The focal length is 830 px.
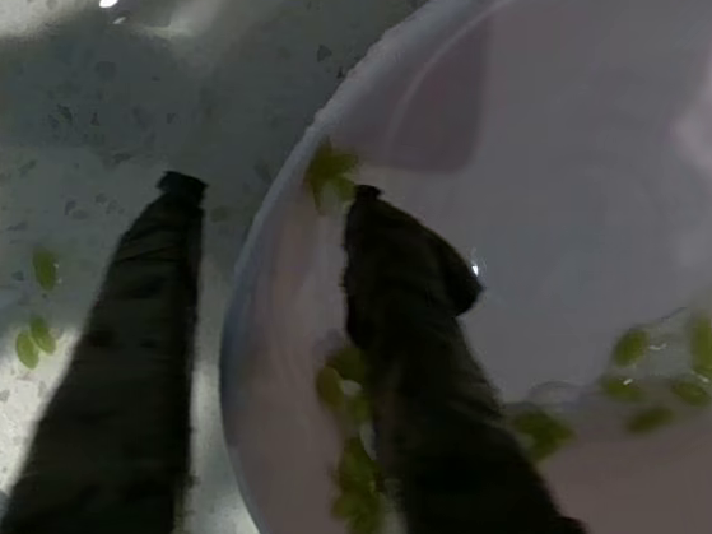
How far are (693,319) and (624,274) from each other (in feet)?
0.054

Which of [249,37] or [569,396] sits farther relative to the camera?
[569,396]

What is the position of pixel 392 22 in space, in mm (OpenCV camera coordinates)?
(5, -38, 133)

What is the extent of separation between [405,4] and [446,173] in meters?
0.032

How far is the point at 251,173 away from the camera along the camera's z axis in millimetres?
138

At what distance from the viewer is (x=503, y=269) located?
16.4cm

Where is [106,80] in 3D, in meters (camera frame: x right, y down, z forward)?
(-0.039, -0.029, 0.125)

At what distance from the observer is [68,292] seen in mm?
141

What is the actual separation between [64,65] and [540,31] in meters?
0.074

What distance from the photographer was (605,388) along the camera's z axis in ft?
0.583

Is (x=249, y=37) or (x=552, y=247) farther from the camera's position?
(x=552, y=247)

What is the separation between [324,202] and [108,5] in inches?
1.86

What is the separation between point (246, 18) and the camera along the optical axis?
126 millimetres

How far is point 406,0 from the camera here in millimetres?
130

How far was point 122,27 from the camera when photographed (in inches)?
4.80

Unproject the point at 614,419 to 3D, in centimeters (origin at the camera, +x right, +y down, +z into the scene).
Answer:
(5.0, 3.0, 17.7)

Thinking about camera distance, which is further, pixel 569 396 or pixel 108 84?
pixel 569 396

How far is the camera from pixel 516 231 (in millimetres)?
160

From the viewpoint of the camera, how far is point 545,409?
17.6 centimetres

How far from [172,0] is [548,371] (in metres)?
0.103
